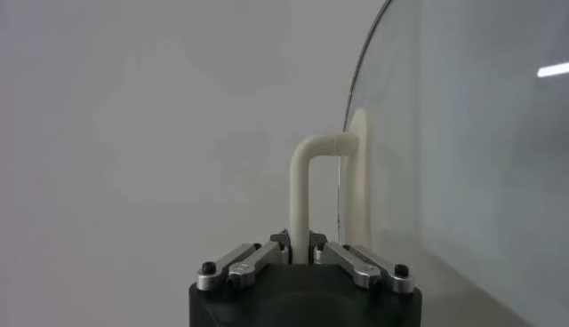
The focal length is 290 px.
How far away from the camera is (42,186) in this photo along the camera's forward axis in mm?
577

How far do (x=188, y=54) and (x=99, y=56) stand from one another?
0.175 metres

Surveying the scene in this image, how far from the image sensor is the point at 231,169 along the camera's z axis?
58.5 centimetres

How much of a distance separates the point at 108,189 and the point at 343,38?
55.6 centimetres

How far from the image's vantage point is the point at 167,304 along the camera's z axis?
23.69 inches

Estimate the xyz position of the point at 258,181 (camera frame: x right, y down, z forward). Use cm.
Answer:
(-5.5, 3.4, 58.7)

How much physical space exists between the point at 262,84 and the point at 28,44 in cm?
45.5

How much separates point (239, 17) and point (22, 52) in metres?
0.423

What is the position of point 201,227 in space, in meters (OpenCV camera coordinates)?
(-0.171, 0.128, 0.592)

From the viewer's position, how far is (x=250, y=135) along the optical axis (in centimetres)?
58.1

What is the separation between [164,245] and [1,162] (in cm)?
35.4

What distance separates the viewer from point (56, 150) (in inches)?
22.57

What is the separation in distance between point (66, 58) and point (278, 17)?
0.420m

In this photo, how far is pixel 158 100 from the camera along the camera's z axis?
57.3 centimetres

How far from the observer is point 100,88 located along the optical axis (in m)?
0.568

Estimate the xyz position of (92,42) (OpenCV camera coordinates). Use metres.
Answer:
(-0.375, -0.238, 0.562)

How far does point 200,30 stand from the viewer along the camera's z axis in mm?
565

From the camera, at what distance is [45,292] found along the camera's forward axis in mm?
592
